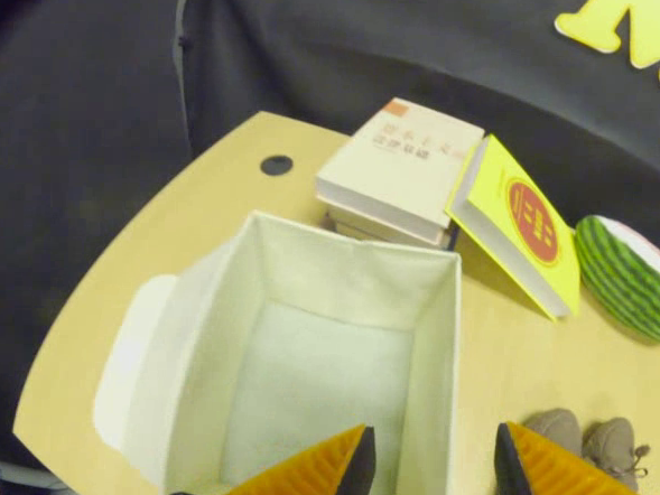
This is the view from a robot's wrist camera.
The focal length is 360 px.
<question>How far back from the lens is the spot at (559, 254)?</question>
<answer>0.451 m or so.</answer>
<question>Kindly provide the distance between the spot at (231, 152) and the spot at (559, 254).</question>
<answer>About 0.597 m apart.</answer>
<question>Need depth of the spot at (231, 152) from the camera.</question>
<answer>The spot at (231, 152) sits about 0.641 m away.</answer>
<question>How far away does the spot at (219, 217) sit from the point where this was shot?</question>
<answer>About 0.530 m.</answer>
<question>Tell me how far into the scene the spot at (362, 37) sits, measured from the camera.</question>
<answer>The spot at (362, 37) sits about 0.585 m away.</answer>
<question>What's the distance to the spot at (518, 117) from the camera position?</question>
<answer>The spot at (518, 117) sits about 0.561 m away.</answer>
